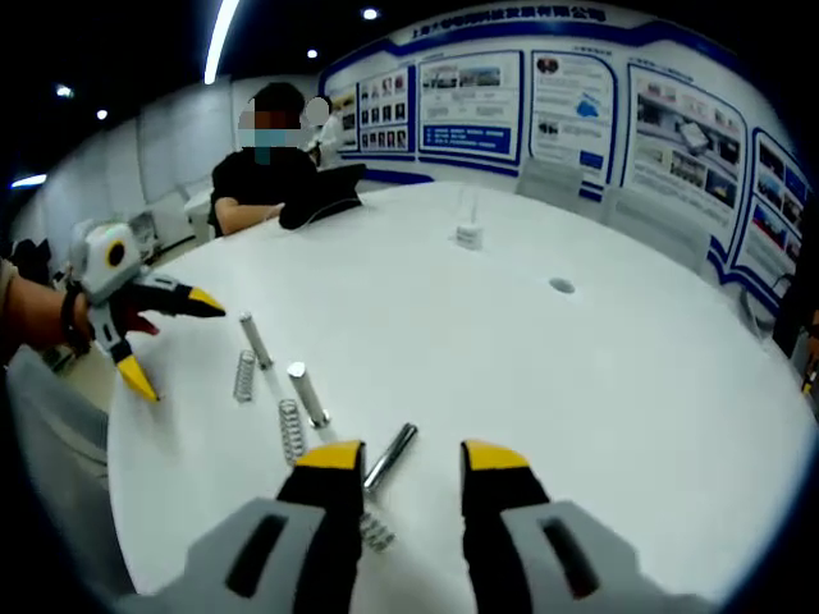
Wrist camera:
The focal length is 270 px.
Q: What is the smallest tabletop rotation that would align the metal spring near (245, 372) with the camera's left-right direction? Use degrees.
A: 74°.
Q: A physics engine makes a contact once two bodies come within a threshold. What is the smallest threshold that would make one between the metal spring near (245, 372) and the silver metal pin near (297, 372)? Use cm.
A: 6.3 cm.
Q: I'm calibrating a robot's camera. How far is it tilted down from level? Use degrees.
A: 35°.
